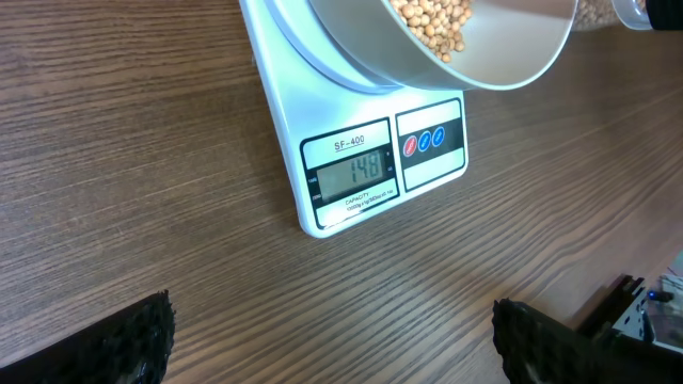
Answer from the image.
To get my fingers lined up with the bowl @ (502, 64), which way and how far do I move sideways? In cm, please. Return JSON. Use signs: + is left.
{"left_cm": -8.8}
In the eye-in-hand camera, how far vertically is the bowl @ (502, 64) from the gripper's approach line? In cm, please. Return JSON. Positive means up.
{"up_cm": 5.2}
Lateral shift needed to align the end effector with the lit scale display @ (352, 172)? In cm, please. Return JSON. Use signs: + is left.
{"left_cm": -0.7}
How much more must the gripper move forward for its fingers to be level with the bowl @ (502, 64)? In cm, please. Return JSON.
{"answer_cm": 13.0}
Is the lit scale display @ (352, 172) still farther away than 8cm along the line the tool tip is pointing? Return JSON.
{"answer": true}
